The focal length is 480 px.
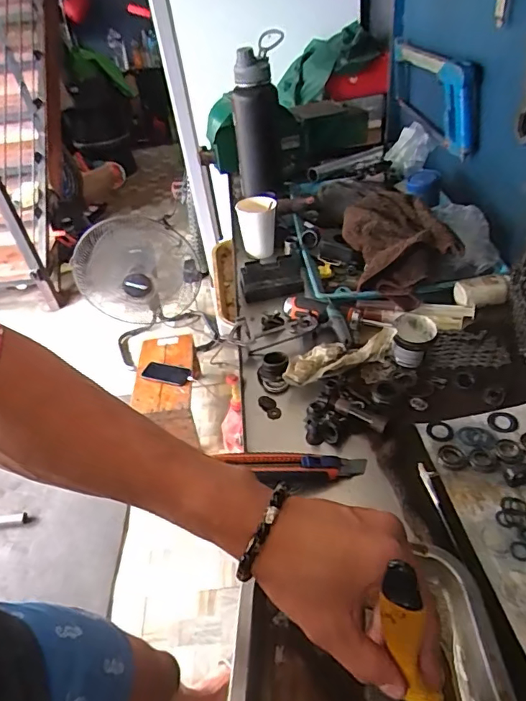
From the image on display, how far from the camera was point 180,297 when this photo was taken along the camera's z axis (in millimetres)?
2393

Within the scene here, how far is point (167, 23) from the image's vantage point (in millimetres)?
1322

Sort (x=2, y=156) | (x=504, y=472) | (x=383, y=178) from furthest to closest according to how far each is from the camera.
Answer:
(x=2, y=156) > (x=383, y=178) > (x=504, y=472)

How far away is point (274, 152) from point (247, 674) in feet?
3.08

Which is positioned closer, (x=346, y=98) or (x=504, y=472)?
(x=504, y=472)

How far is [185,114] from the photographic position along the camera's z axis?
1.48 m

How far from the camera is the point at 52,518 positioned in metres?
1.56

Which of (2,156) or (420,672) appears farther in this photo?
(2,156)

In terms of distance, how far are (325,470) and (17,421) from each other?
30.3 cm

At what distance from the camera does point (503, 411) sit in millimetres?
543

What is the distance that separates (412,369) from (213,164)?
737 mm

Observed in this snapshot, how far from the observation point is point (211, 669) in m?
1.15

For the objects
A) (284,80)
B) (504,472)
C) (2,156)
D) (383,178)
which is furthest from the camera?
(2,156)

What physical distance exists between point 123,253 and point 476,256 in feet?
5.02

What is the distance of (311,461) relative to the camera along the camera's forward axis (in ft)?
1.65

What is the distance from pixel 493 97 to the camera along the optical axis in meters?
0.68

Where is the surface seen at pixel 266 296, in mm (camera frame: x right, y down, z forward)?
(5, -89, 800)

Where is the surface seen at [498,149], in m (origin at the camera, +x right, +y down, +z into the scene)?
(0.347, -0.298, 0.712)

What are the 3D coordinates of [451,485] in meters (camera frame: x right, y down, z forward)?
(0.190, 0.135, 0.485)

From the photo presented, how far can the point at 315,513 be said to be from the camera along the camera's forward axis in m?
0.31

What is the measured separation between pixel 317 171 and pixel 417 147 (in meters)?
0.21

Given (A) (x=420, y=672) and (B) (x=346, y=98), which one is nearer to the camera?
(A) (x=420, y=672)

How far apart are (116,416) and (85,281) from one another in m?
2.05
